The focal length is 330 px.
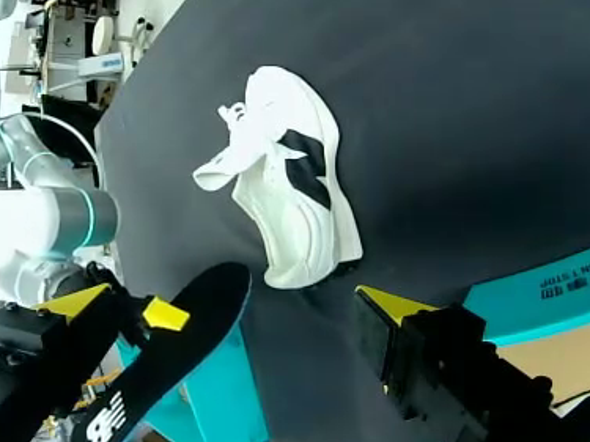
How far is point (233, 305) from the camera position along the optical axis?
30.8cm

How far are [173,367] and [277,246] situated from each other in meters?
0.179

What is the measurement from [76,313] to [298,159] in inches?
12.50

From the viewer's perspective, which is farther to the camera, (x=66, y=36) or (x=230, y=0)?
(x=66, y=36)

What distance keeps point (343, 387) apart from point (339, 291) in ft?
0.515

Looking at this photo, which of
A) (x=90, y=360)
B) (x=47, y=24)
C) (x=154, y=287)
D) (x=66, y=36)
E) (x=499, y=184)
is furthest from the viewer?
(x=66, y=36)

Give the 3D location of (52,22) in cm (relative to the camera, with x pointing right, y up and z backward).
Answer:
(-239.2, 194.5, -222.5)

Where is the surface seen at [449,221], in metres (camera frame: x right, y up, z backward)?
(0.169, -0.006, -0.336)

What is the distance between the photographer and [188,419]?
2.275ft

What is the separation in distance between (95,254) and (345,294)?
3097mm

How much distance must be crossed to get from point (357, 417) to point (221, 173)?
1.348 ft

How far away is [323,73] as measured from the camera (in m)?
0.406

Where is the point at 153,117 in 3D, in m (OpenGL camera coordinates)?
(-0.338, 0.246, -0.718)

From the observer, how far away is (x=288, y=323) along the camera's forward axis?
512mm

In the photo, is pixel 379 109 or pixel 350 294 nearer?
pixel 379 109

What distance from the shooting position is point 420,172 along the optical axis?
350 millimetres

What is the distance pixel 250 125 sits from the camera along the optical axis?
14.75 inches

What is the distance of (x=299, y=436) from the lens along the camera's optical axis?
1.728ft

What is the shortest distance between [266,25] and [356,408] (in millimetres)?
602

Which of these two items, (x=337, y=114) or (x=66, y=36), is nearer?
(x=337, y=114)

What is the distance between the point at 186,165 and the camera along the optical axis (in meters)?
0.645

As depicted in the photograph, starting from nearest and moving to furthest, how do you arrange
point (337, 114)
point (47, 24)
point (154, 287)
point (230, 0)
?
1. point (337, 114)
2. point (230, 0)
3. point (154, 287)
4. point (47, 24)

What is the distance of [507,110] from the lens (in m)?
0.274
